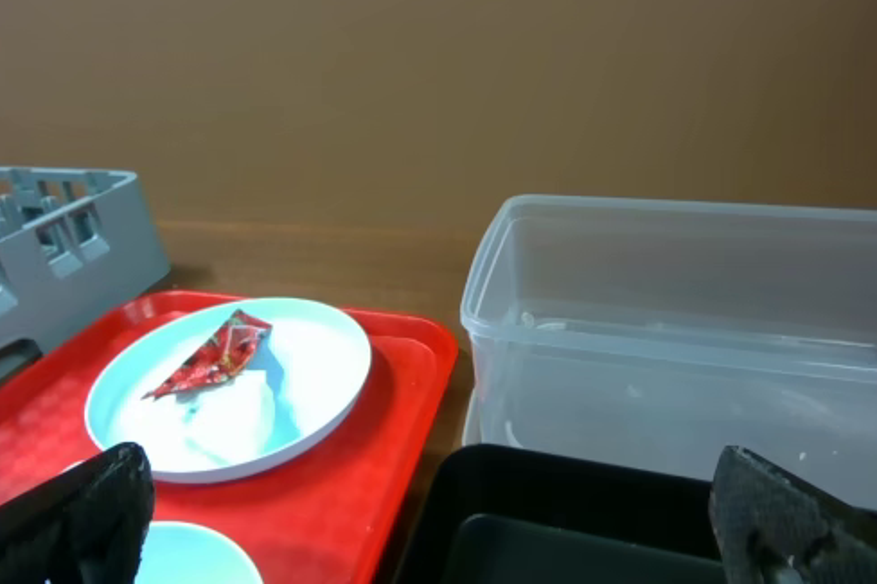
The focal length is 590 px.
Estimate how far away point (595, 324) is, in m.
0.45
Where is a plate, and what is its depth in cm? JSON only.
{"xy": [223, 432], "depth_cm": 35.7}
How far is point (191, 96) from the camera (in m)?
0.64
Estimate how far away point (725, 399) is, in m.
0.26
